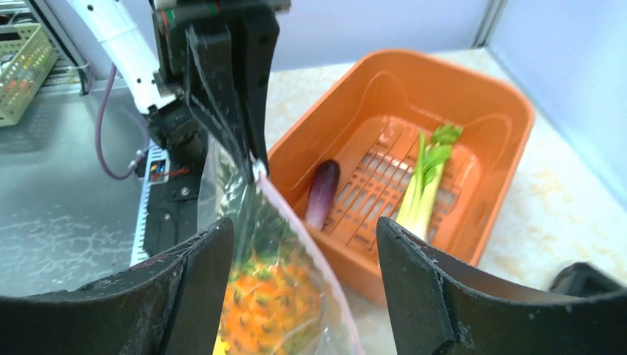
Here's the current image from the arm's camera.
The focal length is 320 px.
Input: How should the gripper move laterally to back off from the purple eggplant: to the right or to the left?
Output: Left.
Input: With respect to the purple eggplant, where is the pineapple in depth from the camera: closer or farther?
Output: Closer.
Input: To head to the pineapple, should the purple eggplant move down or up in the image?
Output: Down.
